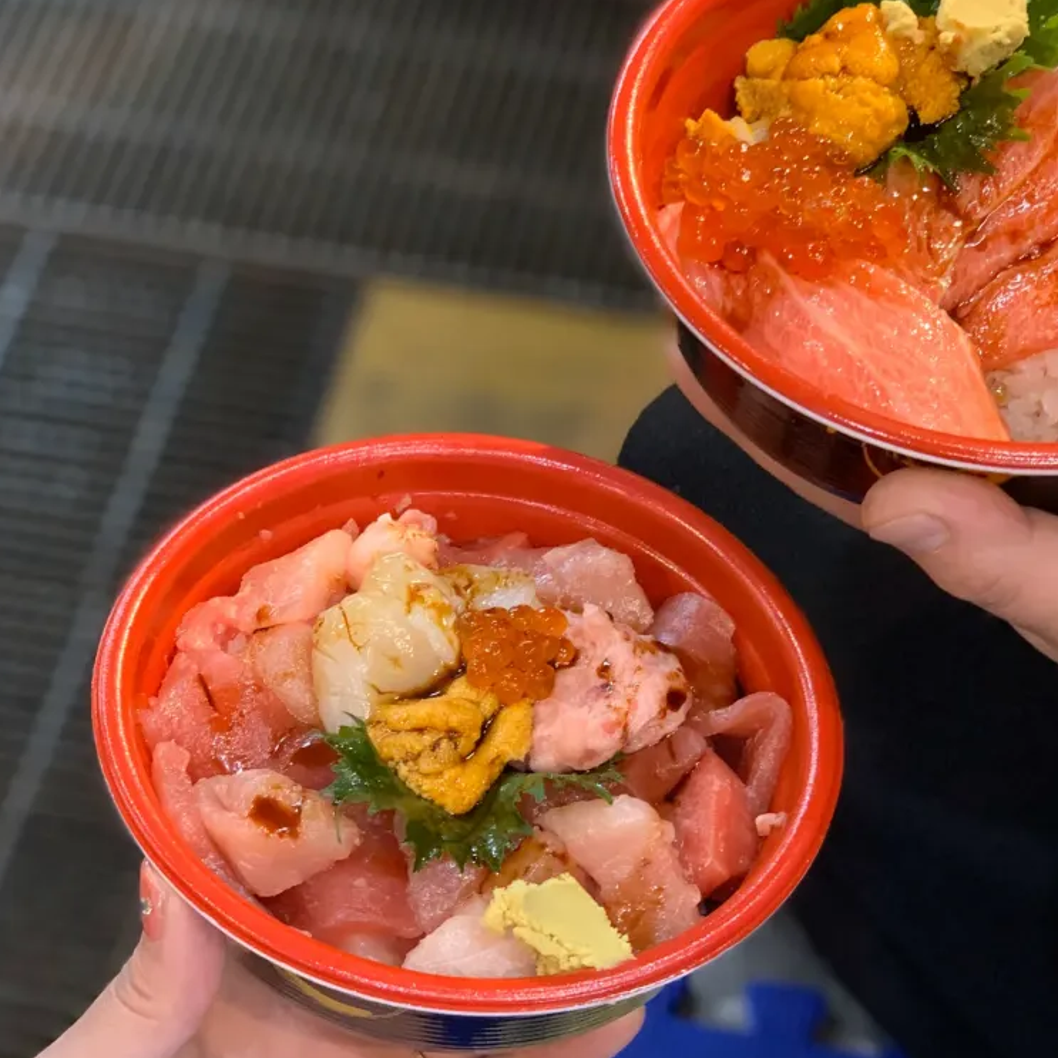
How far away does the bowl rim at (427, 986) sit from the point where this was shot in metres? approx. 0.393 m
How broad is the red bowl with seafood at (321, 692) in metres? approx. 0.146 m
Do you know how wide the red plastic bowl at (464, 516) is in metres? approx. 0.149 m
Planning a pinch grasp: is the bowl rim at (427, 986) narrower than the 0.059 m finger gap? no
